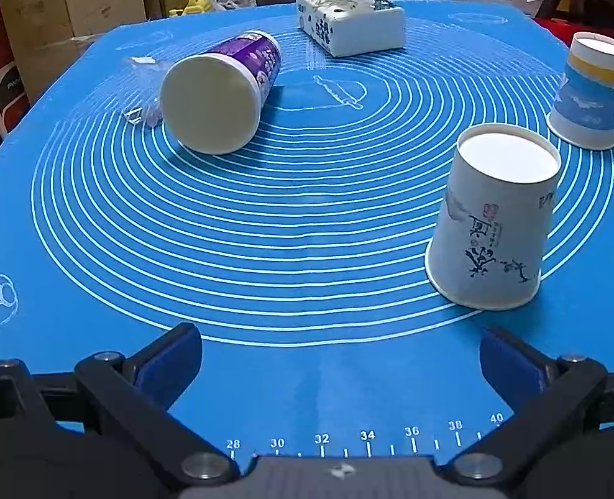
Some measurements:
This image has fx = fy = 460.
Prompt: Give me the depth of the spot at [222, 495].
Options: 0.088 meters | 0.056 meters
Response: 0.056 meters

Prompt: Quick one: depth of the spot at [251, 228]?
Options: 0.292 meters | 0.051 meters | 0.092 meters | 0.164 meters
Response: 0.292 meters

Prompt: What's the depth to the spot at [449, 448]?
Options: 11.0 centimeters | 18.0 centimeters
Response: 18.0 centimeters

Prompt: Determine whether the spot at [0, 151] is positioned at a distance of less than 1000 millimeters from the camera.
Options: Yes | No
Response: Yes

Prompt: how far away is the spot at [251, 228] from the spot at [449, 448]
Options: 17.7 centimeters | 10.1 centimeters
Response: 17.7 centimeters

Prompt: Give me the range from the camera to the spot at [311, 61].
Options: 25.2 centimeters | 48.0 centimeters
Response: 48.0 centimeters

